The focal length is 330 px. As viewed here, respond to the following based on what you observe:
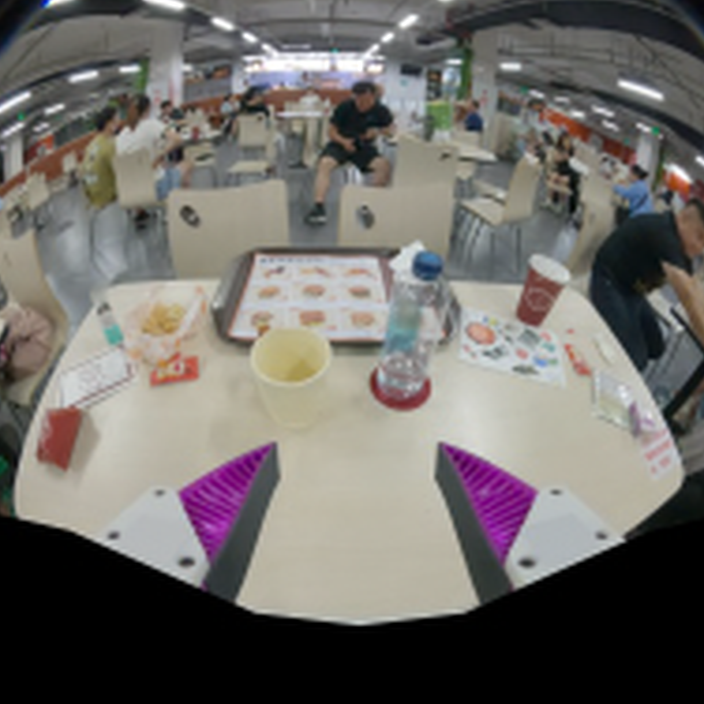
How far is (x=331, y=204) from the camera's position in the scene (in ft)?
9.23

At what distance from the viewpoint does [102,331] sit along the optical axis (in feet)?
1.49

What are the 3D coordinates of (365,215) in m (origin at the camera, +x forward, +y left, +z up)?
(0.794, -0.032, 0.352)

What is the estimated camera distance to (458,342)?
1.783 ft

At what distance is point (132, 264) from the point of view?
210.7cm

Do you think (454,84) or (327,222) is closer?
(327,222)

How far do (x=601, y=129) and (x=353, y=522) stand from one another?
28.723ft

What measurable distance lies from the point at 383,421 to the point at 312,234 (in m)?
2.22

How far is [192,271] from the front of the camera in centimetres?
84.3

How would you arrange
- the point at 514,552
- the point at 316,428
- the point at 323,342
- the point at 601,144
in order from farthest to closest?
the point at 601,144 > the point at 316,428 > the point at 323,342 > the point at 514,552

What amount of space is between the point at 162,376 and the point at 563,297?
0.86m

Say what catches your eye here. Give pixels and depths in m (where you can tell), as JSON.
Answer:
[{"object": "red paper cup", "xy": [544, 290], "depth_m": 0.523}, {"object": "yellow cup", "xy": [293, 365], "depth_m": 0.424}, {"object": "tray", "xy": [320, 293], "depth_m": 0.597}, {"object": "clear water bottle", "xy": [406, 335]}, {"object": "red packet", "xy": [61, 436]}, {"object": "pale tabletop", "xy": [353, 473], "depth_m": 0.374}]

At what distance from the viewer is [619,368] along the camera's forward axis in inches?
20.40

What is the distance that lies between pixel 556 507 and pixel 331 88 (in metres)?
7.83

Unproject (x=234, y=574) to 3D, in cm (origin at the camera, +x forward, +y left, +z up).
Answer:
(7.4, 3.5, -6.6)

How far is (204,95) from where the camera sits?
4.91 meters

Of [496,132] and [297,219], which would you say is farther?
[496,132]

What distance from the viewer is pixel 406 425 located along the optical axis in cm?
42.6
